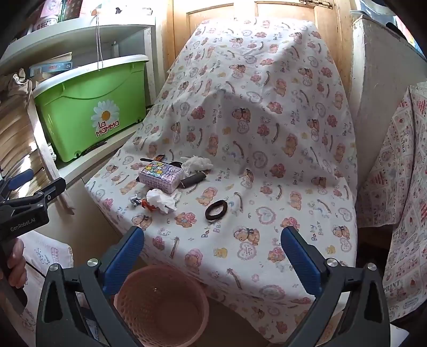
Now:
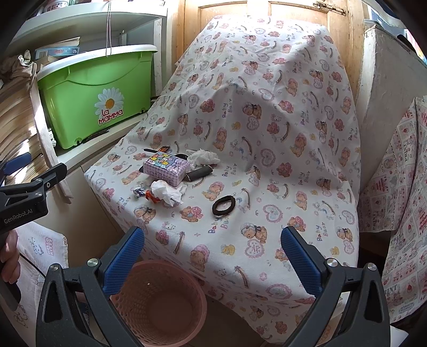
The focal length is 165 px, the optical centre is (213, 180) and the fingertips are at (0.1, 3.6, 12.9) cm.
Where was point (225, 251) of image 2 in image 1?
[217, 254]
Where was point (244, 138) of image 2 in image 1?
[235, 142]
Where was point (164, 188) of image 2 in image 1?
[158, 196]
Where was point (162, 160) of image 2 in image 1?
[156, 169]
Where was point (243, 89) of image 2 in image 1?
[231, 93]
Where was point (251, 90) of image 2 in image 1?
[239, 94]
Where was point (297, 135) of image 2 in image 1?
[288, 136]
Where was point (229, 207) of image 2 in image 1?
[221, 211]
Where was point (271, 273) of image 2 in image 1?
[263, 274]
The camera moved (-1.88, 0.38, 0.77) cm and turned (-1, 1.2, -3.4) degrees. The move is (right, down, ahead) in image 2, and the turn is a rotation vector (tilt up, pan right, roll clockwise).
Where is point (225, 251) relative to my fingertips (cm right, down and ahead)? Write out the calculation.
Same point in image 1: (217, 254)
Lens distortion: small
Without the rotation = (217, 254) rotated by (1, -1.2, 3.4) degrees = (209, 251)
Disparity in x = 209 - 225 = -16 px
Pixels from centre = 209 - 213 = -4 px
Depth = (focal length * move right - pixels from centre * move ahead) / disparity = (165 * (-1.88) - (-4) * 0.77) / (-16) = (-310.2 - (-3.08)) / (-16) = -307.12 / (-16) = 19.2 cm
Right of the camera: about 1.5 cm
Down from the camera: about 8.9 cm
Offset = (right, down, depth) - fingertips = (1.5, 8.9, 19.2) - (0.1, 3.6, 12.9) = (1.4, 5.3, 6.3) cm
Between the fingers? no
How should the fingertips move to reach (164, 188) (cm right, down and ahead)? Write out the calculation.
Same point in image 1: (158, 196)
Lens distortion: small
Without the rotation = (158, 196) rotated by (1, -1.2, 3.4) degrees = (153, 190)
Disparity in x = 153 - 164 = -11 px
Pixels from centre = 153 - 213 = -60 px
Depth = (focal length * move right - pixels from centre * move ahead) / disparity = (165 * (-1.88) - (-60) * 0.77) / (-11) = (-310.2 - (-46.2)) / (-11) = -264 / (-11) = 24.0 cm
Right of the camera: about -7.3 cm
Down from the camera: about 1.2 cm
Offset = (right, down, depth) - fingertips = (-7.3, 1.2, 24.0) - (0.1, 3.6, 12.9) = (-7.4, -2.4, 11.1) cm
Between the fingers? no
